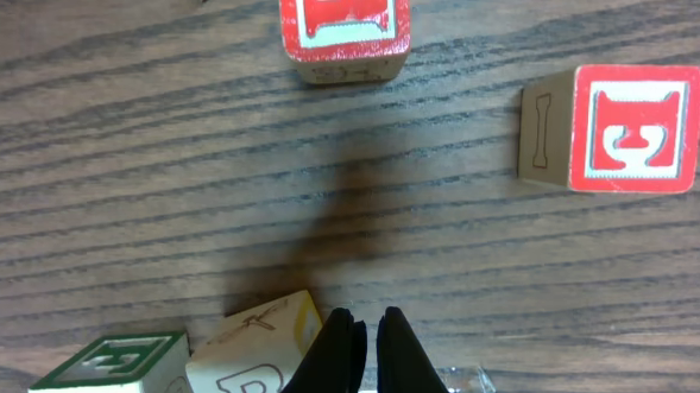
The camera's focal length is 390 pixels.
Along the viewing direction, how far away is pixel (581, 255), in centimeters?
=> roughly 12.2 cm
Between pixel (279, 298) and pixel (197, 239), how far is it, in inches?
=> roughly 1.3 in
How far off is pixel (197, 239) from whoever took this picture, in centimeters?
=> roughly 12.6 cm
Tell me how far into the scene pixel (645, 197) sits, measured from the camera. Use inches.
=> roughly 4.7 in
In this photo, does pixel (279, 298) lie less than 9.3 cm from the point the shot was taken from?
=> no
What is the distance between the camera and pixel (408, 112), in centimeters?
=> roughly 11.9 cm
